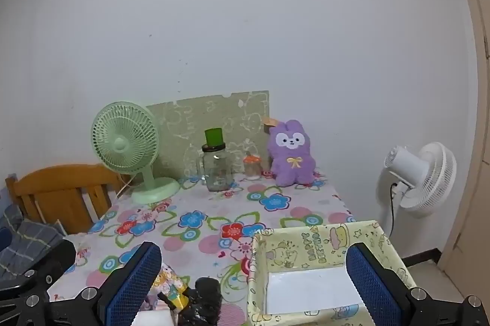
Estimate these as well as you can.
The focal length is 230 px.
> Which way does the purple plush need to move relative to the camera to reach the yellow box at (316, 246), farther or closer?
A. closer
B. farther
A. closer
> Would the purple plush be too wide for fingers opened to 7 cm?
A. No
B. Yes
B. Yes
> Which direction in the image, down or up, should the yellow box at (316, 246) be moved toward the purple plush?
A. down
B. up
B. up
